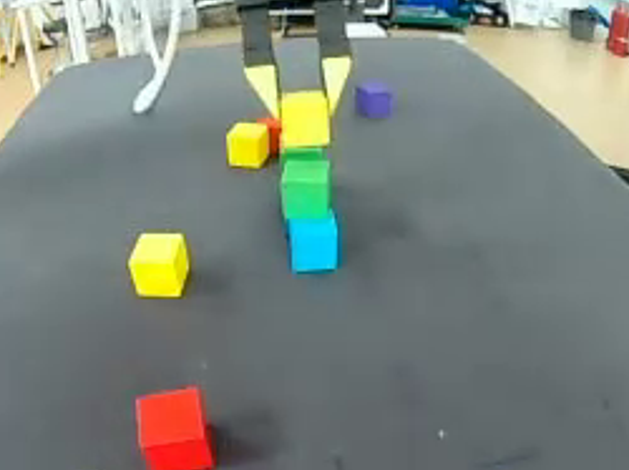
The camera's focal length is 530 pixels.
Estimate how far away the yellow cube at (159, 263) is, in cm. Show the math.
Physical span: about 4.3 cm
Endpoints: (159, 232), (159, 297)
Span in the image = 297 - 232 = 65 px
Depth = focal length * physical span / span in the image = 530 * 4.3 / 65 = 35.1 cm
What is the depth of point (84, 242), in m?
0.392
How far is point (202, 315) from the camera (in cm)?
33.1
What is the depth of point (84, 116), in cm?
58.5
